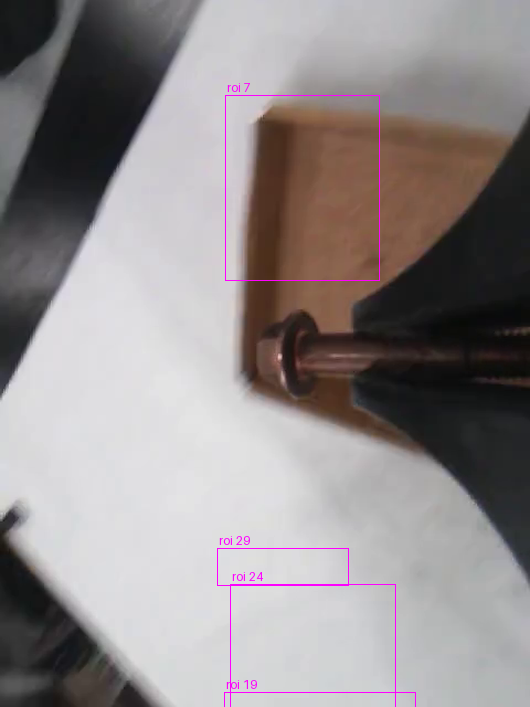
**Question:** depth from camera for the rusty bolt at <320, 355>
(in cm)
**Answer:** Estimated at 10.5 centimeters.

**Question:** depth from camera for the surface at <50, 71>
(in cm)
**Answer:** 29.3 centimeters, roughly.

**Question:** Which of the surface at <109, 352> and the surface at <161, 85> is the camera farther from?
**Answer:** I think the surface at <109, 352>.

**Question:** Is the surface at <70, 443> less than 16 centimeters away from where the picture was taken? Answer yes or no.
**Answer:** No

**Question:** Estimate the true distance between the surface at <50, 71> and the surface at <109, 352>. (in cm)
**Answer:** About 15.8 centimeters, straight-line.

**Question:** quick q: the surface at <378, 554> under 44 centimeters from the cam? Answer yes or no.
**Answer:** Yes

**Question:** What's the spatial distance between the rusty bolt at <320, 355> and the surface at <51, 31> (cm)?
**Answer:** 27.0 centimeters or so.

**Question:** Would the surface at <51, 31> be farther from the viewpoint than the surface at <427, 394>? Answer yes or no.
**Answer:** Yes

